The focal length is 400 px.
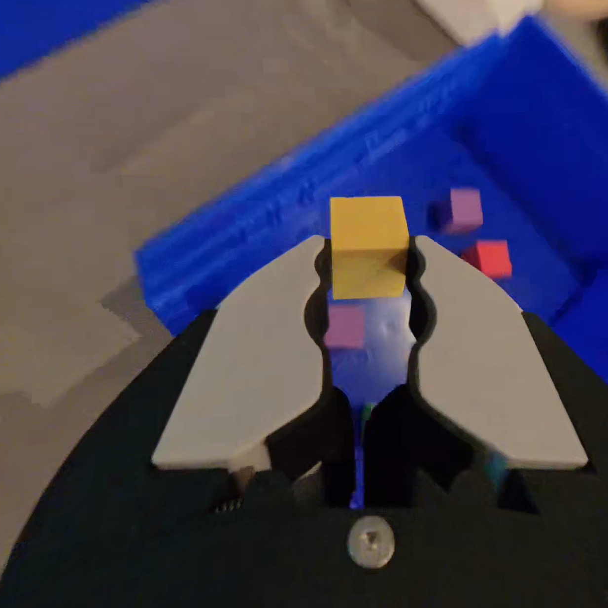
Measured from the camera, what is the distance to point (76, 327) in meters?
0.266

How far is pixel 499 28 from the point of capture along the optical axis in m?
0.338

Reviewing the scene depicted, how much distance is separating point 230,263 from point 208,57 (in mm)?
180

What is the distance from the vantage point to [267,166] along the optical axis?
29.4cm

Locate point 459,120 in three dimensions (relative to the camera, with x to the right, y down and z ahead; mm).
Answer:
(134, -159, 311)

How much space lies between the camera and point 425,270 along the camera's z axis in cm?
10.4

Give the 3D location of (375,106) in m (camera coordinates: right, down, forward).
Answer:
(0.038, -0.105, 0.197)

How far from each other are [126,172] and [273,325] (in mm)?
241

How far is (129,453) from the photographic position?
7.2 cm

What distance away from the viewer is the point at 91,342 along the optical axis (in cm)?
26.6

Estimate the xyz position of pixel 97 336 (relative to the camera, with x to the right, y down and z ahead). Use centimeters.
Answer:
(-12.0, 1.7, 26.6)

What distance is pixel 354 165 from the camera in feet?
0.791

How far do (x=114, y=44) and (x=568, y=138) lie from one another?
0.337 meters

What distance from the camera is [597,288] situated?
0.287m

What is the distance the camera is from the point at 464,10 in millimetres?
337
